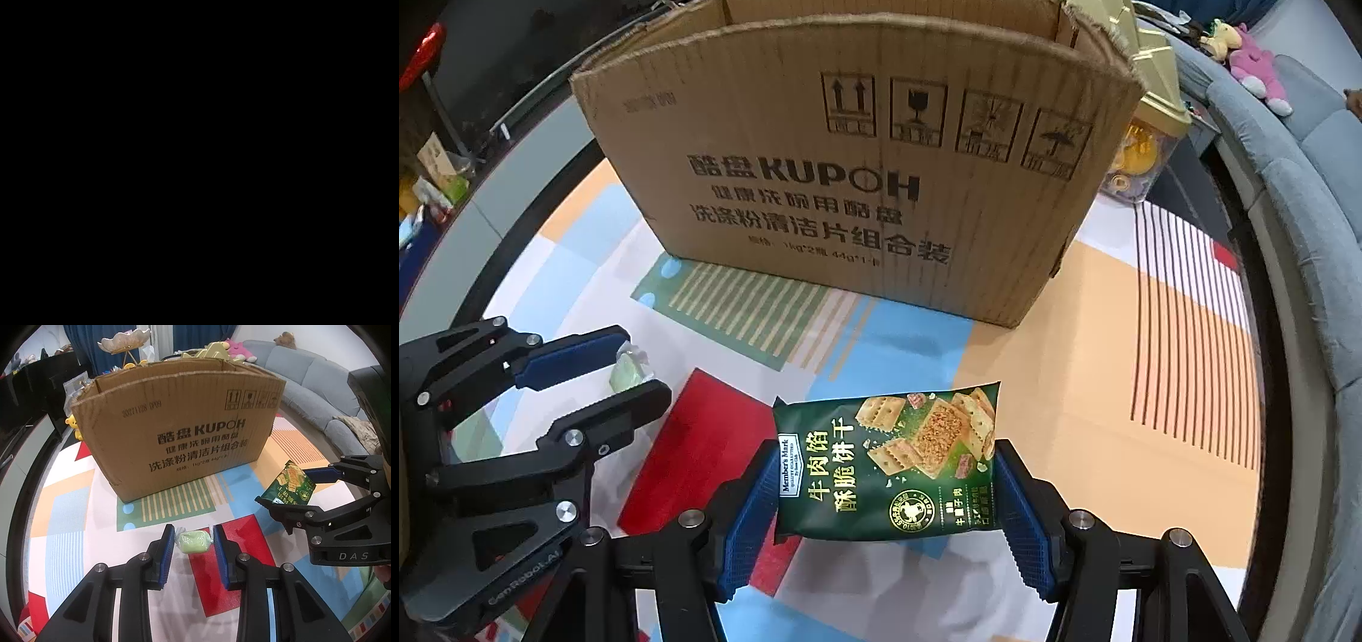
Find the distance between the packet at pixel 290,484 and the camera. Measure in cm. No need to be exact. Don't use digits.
Fourteen centimetres.

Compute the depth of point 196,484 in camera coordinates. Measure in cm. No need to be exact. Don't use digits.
Twenty-two centimetres.

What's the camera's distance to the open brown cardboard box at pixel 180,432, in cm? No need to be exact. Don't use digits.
Fourteen centimetres.

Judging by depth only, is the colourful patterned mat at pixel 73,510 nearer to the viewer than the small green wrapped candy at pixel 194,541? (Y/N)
N.

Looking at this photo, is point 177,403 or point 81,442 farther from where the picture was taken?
Point 81,442.

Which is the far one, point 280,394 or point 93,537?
Point 93,537.

